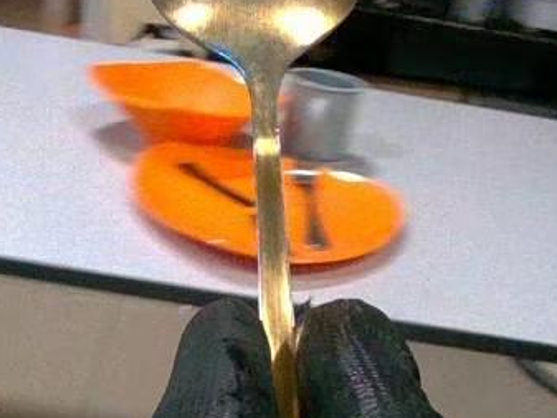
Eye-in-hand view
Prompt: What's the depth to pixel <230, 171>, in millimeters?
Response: 592 mm

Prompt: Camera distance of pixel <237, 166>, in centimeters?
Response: 60.3 cm

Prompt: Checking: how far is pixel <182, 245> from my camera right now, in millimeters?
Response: 464 mm

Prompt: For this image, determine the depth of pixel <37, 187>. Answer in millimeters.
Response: 510 mm

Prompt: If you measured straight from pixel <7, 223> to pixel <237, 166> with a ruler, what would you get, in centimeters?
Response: 21.9 cm

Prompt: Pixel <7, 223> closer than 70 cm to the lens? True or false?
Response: true

